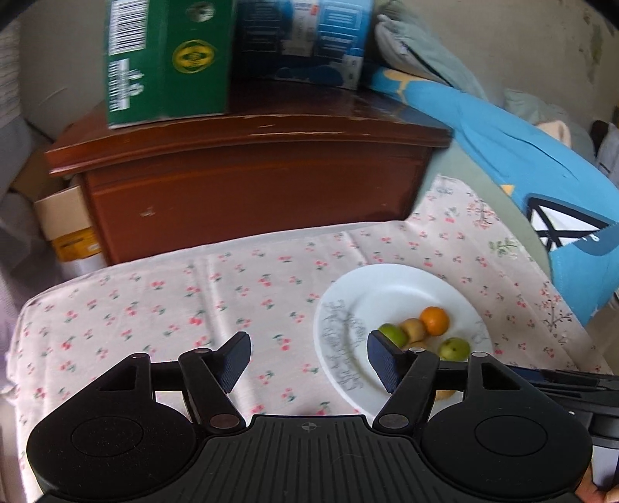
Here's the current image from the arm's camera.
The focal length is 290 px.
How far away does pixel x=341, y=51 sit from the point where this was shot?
39.2 centimeters
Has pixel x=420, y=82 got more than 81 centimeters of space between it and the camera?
no
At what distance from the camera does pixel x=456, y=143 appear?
35.0 centimeters
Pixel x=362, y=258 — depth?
36.7 centimeters
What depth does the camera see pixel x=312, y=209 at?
36.8 centimeters
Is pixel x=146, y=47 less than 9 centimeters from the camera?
no
